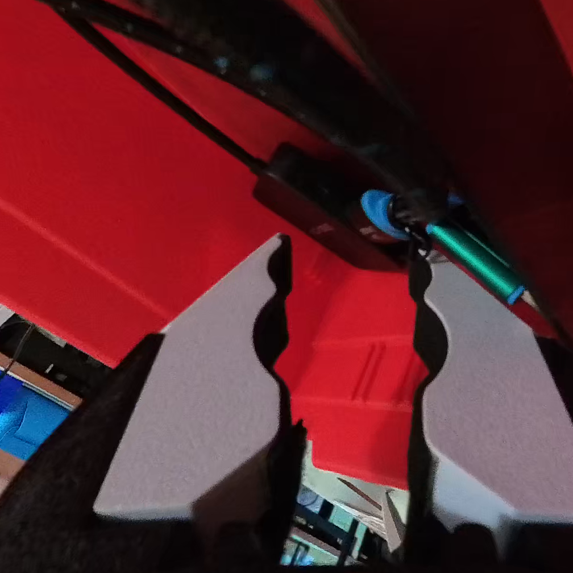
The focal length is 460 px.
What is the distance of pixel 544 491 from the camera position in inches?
2.37

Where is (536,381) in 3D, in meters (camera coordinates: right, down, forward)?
(0.046, 0.017, 0.077)

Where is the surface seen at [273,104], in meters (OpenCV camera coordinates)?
(-0.001, -0.023, 0.058)

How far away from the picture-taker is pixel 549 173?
0.091 meters

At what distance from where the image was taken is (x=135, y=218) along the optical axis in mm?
178

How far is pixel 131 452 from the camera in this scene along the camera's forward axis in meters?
0.074

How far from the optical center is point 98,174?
17.2 centimetres

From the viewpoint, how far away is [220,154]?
198mm

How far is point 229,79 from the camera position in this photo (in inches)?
2.52

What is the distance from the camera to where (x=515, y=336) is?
0.088 meters

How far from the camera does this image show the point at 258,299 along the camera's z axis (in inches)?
4.15
